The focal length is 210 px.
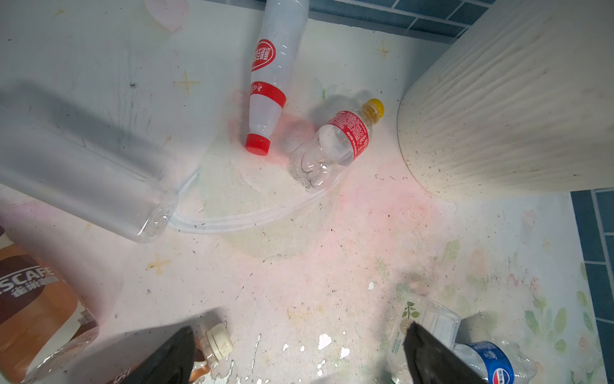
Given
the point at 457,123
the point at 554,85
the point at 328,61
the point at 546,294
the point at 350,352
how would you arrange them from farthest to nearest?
1. the point at 546,294
2. the point at 328,61
3. the point at 350,352
4. the point at 457,123
5. the point at 554,85

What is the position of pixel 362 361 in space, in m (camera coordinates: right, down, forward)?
(0.090, 0.208, 0.307)

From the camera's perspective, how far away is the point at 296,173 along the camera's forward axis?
306 mm

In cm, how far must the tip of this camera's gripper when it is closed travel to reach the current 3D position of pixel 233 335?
21.1

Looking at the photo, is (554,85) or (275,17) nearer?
(554,85)

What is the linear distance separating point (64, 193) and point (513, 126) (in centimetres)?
47.4

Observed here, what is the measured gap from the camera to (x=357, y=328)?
31.0 cm

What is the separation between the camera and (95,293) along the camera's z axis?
0.23 meters

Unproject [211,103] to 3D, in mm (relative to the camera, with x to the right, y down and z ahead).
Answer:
(-118, -127, 285)

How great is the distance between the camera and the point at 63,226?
0.745ft

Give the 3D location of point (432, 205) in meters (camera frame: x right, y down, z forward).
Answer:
(0.228, 0.000, 0.371)

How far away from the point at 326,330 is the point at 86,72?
418 millimetres

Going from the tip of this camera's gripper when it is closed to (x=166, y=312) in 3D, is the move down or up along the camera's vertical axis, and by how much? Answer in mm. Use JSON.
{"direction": "down", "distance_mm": 63}

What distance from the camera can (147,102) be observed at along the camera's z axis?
0.862ft

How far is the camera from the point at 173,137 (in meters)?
0.27

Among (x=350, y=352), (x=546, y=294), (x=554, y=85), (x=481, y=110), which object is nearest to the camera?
(x=554, y=85)

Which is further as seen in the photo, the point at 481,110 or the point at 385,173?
the point at 385,173

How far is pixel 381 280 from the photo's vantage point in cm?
32.9

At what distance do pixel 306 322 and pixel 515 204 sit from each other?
470 millimetres

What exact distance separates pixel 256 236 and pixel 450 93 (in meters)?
0.30

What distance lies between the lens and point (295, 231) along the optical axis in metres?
0.30

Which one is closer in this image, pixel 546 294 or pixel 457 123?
pixel 457 123

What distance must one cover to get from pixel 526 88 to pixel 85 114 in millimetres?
455

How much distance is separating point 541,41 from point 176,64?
0.38 m

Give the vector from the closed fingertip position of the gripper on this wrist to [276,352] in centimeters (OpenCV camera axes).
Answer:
(-3.0, 12.5, 18.0)

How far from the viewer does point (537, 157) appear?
216mm

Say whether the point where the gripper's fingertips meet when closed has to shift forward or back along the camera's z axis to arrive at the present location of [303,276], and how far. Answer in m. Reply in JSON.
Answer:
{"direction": "forward", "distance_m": 0.200}
